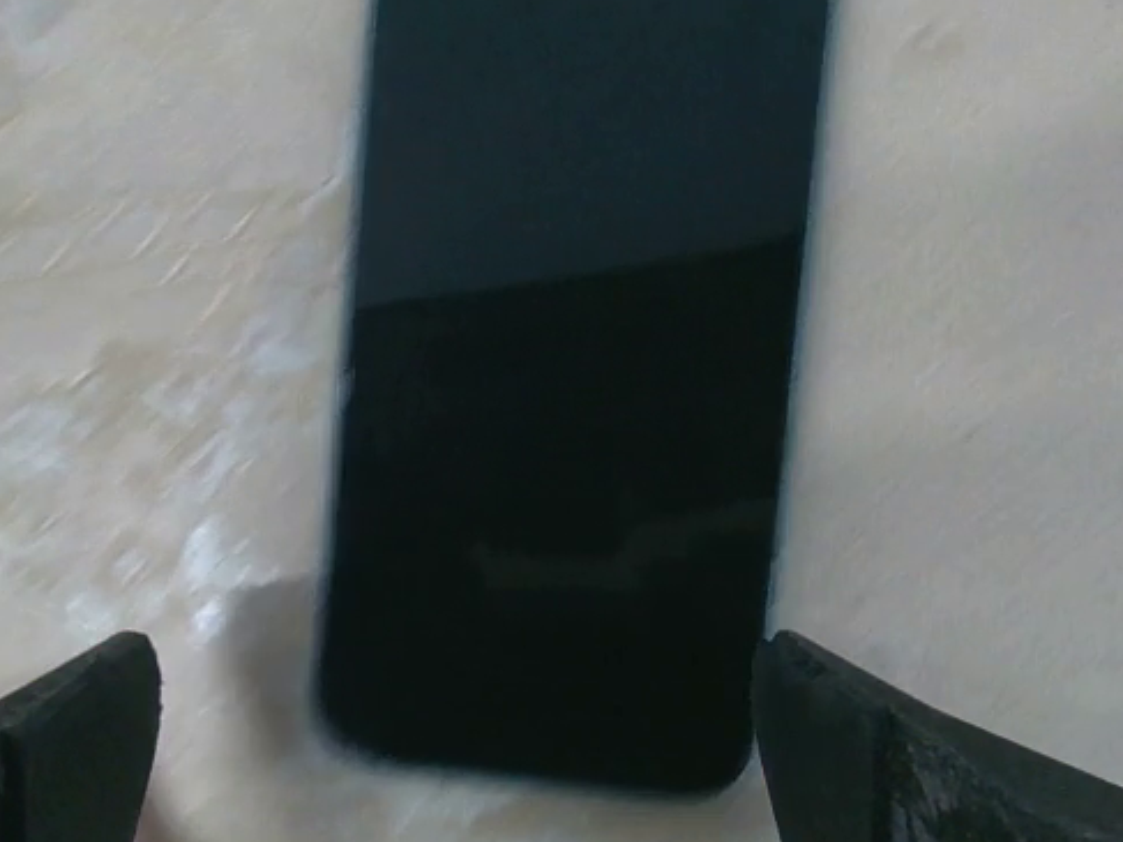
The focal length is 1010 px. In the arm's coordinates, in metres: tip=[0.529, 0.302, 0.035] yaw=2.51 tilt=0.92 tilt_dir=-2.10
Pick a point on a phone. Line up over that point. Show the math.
Phone: at (586, 167)
Going straight down, the gripper lands at: (467, 647)
Error right in the image ≈ 0.020 m
Error up in the image ≈ 0.076 m
Image right, in the arm's axes = (cos(yaw), sin(yaw)) = (cos(2.51), sin(2.51)) = (-0.807, 0.590)
Image up, in the arm's axes = (-sin(yaw), cos(yaw)) = (-0.590, -0.807)
Move = error right * image right + error up * image up = 0.020 * (-0.807, 0.590) + 0.076 * (-0.590, -0.807) = (-0.061, -0.050) m
New position = tip + move = (0.529, 0.302) + (-0.061, -0.050) = (0.468, 0.252) m
Length of the move = sqrt((-0.061)^2 + (-0.050)^2) = 0.079 m
Lined up to begin with (within 0.02 m)? 0.079 >= 0.02, so no
